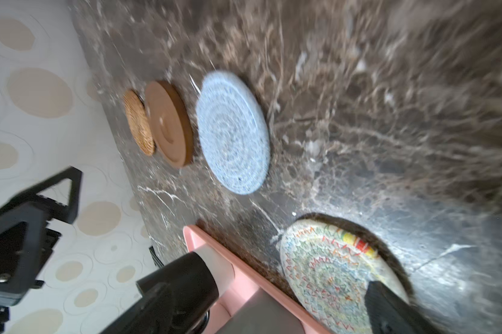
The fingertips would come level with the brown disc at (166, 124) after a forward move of 221 millimeters.
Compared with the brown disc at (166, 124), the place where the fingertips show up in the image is lower.
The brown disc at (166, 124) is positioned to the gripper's left.
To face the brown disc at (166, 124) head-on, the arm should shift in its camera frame up.
